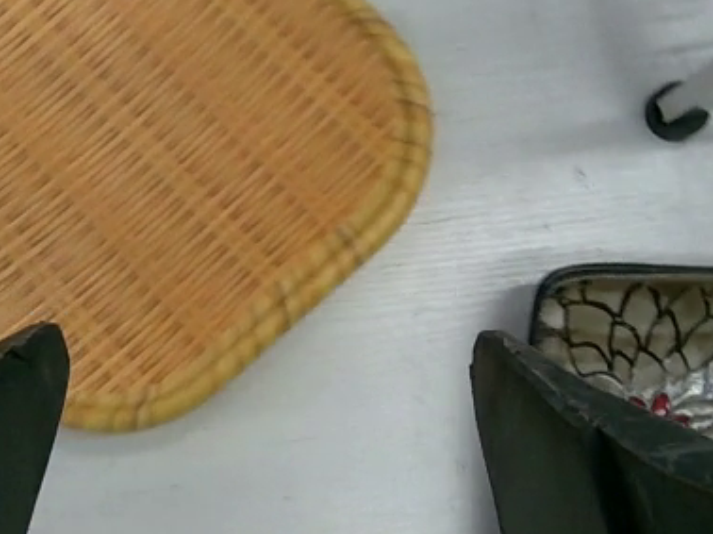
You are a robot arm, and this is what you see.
Operator: Need the farther of the spot at (576, 429) and the spot at (261, 312) from the camera.
Robot: the spot at (261, 312)
Operator: Need depth of the spot at (348, 182) from the camera. [centimetres]
Robot: around 28.4 cm
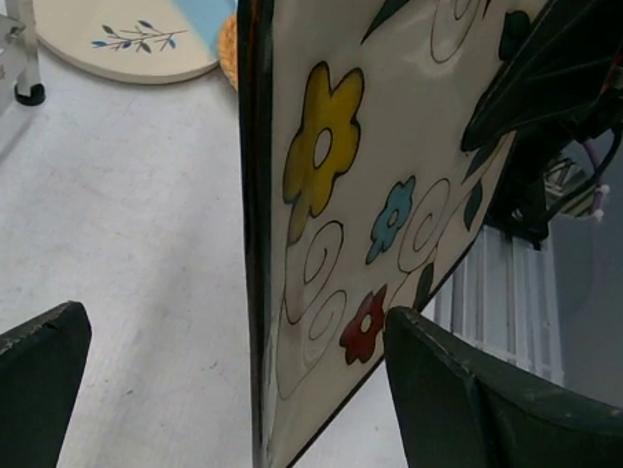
Operator: Need the farther of the spot at (279, 32) and the spot at (134, 333) from the camera.
Robot: the spot at (134, 333)
Operator: Need depth of the spot at (103, 90) from the camera. [centimetres]
Robot: around 44.5 cm
